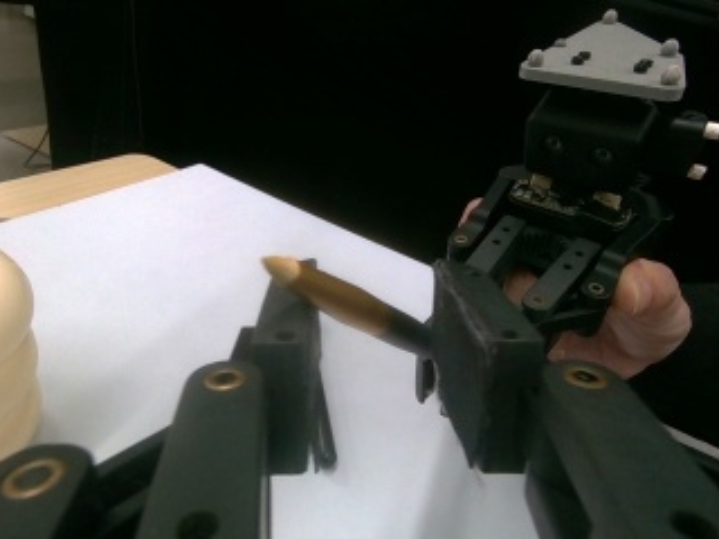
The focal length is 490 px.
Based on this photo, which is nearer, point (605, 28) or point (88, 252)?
point (605, 28)

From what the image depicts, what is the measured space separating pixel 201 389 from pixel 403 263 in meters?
0.468

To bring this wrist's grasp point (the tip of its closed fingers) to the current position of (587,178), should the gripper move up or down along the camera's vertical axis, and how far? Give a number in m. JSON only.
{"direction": "up", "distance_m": 0.042}

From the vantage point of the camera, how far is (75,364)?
28.9 cm

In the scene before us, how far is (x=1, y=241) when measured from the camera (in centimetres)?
36.6

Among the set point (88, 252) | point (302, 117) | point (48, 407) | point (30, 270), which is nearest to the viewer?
point (48, 407)

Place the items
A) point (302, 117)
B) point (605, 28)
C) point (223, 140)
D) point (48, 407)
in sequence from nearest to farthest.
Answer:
point (605, 28) → point (48, 407) → point (302, 117) → point (223, 140)

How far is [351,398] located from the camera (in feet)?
1.102

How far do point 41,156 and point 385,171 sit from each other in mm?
1289

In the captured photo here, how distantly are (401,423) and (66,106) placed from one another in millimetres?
1356

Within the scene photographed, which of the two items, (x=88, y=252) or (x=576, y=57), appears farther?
(x=88, y=252)

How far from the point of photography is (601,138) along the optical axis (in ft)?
0.581

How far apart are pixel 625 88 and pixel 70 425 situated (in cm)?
29.8

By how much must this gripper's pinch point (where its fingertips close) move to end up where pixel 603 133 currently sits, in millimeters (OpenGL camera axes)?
(82, 54, -63)

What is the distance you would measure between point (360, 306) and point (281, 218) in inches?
17.97

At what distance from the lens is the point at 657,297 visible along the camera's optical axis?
18.5cm

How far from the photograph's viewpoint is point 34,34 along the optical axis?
1.372 meters

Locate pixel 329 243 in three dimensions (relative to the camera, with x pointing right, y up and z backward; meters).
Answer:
(-0.033, 0.027, -0.518)

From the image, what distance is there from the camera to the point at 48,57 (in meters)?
1.184

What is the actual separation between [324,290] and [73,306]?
31.2 cm

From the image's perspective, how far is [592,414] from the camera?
0.216ft

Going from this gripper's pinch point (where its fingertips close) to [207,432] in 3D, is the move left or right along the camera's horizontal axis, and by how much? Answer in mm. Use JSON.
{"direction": "left", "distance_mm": 22}

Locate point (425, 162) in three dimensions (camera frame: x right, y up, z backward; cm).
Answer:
(12.9, 21.1, -97.2)

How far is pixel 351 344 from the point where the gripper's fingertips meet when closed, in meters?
0.279

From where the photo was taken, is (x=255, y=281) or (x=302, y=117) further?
(x=302, y=117)

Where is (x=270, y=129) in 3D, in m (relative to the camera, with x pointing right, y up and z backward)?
(-0.211, 0.332, -1.139)

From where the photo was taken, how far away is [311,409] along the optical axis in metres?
0.077
